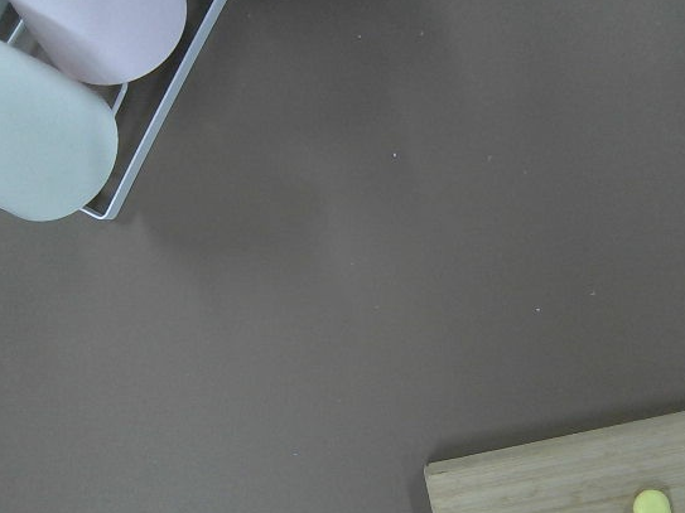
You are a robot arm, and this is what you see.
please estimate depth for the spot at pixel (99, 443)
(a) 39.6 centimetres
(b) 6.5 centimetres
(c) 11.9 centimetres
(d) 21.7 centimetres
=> a
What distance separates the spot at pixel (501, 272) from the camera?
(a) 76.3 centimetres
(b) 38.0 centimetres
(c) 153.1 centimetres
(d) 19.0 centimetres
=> b
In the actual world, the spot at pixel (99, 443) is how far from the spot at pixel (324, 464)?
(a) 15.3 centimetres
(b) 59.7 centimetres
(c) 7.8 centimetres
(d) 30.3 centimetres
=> a
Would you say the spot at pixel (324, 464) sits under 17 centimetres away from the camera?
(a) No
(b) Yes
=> a
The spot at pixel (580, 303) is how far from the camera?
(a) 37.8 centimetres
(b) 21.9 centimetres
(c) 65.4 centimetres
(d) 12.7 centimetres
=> a
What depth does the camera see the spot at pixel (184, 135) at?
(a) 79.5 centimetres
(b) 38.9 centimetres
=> b
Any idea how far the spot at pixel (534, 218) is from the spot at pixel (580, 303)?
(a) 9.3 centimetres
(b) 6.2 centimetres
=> b
